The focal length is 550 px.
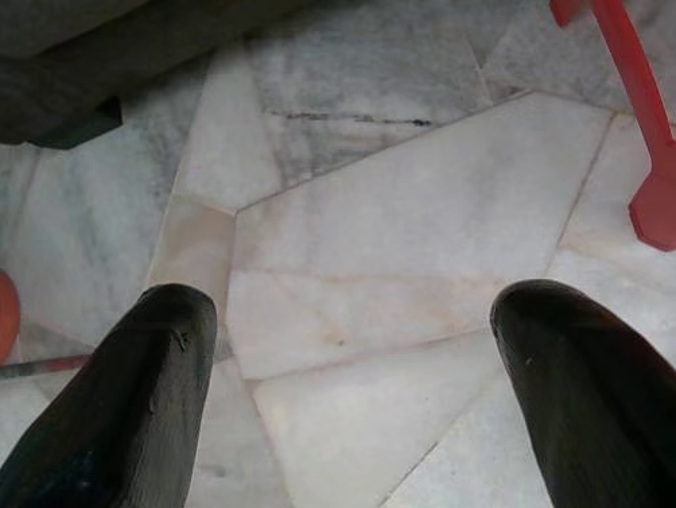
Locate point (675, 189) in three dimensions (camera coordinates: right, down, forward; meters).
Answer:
(0.301, -0.058, 0.495)

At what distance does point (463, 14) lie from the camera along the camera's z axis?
0.720m

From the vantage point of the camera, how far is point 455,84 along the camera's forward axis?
0.704 metres

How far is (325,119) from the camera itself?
2.491ft

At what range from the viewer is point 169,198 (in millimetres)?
825

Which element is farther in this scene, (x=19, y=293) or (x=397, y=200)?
(x=19, y=293)

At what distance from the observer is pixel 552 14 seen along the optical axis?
678 millimetres

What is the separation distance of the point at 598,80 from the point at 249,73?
1.559 ft

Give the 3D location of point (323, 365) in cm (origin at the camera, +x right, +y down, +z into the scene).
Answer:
(-1.9, 14.2, 68.9)

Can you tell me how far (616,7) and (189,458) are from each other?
0.578m

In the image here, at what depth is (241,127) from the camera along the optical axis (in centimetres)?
80.6

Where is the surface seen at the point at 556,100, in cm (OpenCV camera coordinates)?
(25.9, -18.2, 65.7)

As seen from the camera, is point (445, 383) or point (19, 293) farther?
point (19, 293)

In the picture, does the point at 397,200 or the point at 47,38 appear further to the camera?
the point at 397,200

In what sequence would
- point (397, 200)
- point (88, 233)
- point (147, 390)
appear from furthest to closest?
point (88, 233) > point (397, 200) > point (147, 390)

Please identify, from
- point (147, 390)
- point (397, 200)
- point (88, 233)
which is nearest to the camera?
point (147, 390)

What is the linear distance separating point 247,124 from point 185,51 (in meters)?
0.132

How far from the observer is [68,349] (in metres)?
0.835

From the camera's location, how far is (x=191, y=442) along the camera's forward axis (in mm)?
86

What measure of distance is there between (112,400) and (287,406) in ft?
2.156

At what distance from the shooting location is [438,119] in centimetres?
70.3

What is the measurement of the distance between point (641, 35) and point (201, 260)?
62.3 centimetres

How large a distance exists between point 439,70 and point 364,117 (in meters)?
0.113
